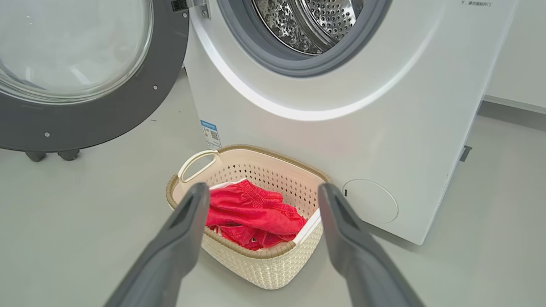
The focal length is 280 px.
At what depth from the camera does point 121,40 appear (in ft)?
1.459

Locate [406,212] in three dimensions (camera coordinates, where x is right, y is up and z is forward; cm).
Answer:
(23.3, -10.4, 49.6)

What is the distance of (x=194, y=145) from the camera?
904mm

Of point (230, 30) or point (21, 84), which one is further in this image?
point (230, 30)

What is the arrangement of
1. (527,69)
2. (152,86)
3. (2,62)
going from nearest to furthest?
(2,62)
(152,86)
(527,69)

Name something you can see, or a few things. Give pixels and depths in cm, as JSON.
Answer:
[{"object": "white washing machine", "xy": [399, 131], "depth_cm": 43.2}]

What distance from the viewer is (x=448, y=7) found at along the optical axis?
0.331 m

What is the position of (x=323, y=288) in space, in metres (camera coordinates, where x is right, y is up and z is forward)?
(0.089, -0.239, 0.475)

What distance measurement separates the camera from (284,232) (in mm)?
483

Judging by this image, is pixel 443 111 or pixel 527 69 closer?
pixel 443 111

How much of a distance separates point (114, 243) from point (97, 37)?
0.413 metres

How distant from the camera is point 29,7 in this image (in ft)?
1.118

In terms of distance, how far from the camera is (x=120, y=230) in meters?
0.604

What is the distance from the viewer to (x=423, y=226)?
0.491 meters

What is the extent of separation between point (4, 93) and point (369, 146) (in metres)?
0.543

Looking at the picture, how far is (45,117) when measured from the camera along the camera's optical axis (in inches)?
15.81

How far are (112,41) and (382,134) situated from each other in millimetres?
443

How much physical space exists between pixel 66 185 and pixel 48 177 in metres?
0.101
